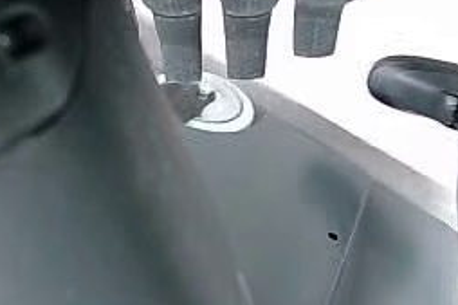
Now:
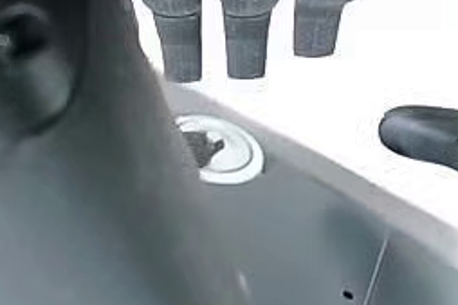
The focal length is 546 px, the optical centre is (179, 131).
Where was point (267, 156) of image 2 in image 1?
[257, 109]
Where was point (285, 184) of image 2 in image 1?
[274, 137]
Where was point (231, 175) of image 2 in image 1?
[221, 126]
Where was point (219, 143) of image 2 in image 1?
[211, 95]
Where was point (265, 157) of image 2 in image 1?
[256, 111]
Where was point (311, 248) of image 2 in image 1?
[298, 195]
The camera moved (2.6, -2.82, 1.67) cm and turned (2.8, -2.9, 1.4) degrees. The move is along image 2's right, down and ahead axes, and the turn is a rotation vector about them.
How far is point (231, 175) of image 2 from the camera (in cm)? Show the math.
Same point in image 1: (221, 126)
Lens distortion: small
Corrected for the turn = (221, 126) rotated by (-2.8, 2.9, -1.4) degrees = (249, 151)
Parallax in y = 151 - 175 = -24 px
Pixels from centre = 151 - 131 = 20 px
Depth = (focal length * move down - pixels from centre * move ahead) / parallax = (546 * (-2.82) - 20 * 1.67) / (-24) = (-1539.72 - 33.4) / (-24) = -1573.12 / (-24) = 65.5 cm
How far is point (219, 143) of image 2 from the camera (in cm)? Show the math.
Same point in image 1: (211, 95)
Lens distortion: small
Corrected for the turn = (211, 95) rotated by (-2.8, 2.9, -1.4) degrees = (238, 121)
Parallax in y = 121 - 143 = -22 px
Pixels from centre = 121 - 131 = -10 px
Depth = (focal length * move down - pixels from centre * move ahead) / parallax = (546 * (-2.82) - (-10) * 1.67) / (-22) = (-1539.72 - (-16.7)) / (-22) = -1523.02 / (-22) = 69.2 cm
